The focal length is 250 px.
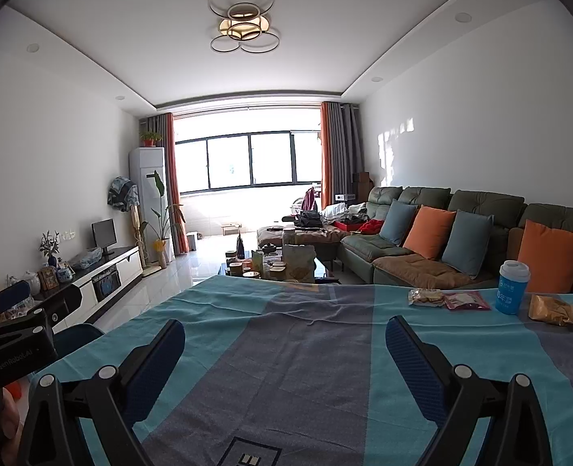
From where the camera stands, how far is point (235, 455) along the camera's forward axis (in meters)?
0.13

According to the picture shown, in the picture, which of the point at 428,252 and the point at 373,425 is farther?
the point at 428,252

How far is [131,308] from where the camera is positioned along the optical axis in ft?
6.20

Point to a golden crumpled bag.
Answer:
(550, 309)

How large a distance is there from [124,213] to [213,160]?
2489mm

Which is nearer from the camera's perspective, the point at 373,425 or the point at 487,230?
the point at 373,425

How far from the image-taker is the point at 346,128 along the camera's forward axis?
12.254 feet

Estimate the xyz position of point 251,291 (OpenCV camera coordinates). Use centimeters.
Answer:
(-6.4, 10.7, 44.4)

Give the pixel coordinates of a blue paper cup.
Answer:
(512,287)

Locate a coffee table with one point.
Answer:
(322, 271)

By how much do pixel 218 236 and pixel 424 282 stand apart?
172.62 inches

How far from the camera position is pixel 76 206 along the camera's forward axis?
1.85 metres

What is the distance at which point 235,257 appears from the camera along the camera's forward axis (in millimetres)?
1514

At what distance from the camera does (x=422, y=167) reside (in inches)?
91.36

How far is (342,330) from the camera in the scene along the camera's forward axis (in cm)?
30.1

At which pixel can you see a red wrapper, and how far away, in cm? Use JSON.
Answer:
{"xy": [465, 301], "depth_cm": 31.6}

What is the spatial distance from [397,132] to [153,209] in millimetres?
3390

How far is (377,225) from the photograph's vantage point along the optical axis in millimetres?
2474

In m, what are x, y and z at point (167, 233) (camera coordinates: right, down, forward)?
(-1.723, -0.023, 3.330)

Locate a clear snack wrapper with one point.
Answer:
(425, 297)

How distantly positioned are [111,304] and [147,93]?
8.680 feet
